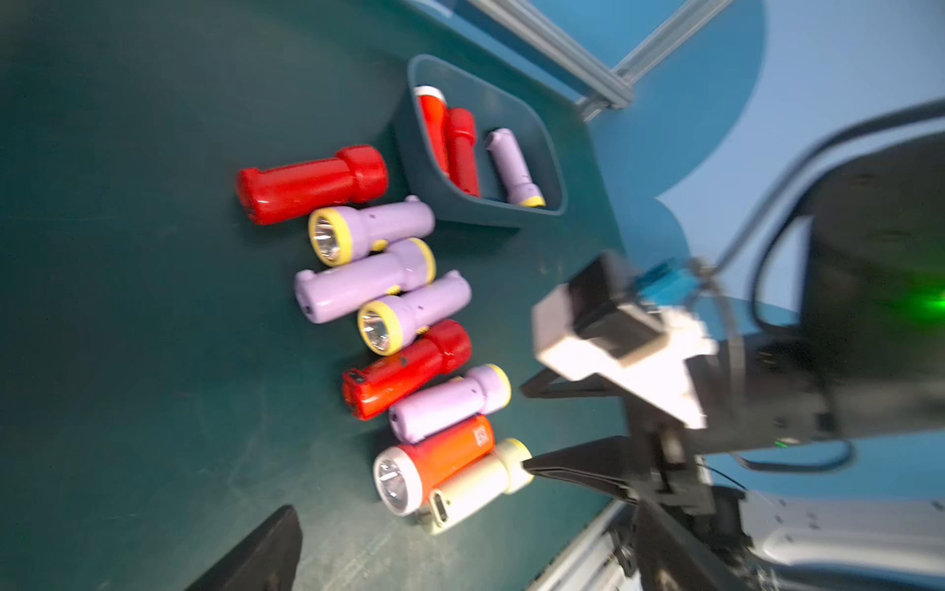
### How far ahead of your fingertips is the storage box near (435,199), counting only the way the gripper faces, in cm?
Approx. 31.1 centimetres.

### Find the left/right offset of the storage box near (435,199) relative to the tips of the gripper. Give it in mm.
My estimate is 34 millimetres left.

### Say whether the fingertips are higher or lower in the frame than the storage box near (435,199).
The fingertips are lower in the frame.

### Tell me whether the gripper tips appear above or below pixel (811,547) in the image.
The gripper tips appear above pixel (811,547) in the image.

